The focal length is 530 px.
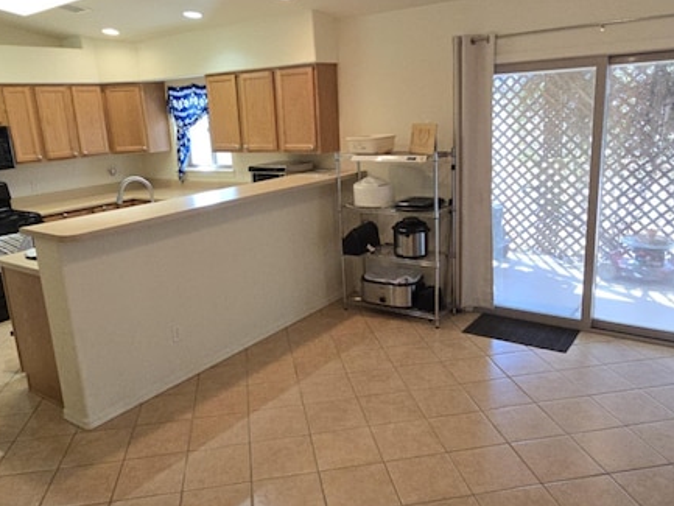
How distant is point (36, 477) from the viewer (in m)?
2.55

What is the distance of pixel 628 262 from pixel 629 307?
35 cm

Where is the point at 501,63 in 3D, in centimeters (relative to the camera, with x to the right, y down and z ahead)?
(123, -141, 398)

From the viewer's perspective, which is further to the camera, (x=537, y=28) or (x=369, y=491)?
(x=537, y=28)

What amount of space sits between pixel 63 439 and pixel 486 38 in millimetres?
3797

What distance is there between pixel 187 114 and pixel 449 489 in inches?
191

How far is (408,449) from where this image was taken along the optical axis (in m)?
2.68

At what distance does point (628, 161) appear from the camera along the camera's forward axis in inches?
148

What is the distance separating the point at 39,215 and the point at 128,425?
2.85 meters

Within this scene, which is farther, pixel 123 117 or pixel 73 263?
pixel 123 117

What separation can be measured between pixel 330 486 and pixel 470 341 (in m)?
1.87

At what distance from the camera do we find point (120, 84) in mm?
5643

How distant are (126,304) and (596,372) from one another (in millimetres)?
2927

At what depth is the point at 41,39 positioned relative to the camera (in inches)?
212

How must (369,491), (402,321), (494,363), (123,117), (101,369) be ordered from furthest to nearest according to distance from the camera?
(123,117), (402,321), (494,363), (101,369), (369,491)

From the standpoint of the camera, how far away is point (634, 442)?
2.66m

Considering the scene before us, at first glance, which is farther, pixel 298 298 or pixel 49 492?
pixel 298 298

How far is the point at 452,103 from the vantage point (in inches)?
166

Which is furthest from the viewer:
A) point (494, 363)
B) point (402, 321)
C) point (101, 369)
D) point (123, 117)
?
point (123, 117)

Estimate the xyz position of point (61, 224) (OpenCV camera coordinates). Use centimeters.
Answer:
(-152, -15, 290)

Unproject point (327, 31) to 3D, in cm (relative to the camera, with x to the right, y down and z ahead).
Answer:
(-8, -189, 455)

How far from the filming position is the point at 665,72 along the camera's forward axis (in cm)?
350

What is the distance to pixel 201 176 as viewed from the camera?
604cm
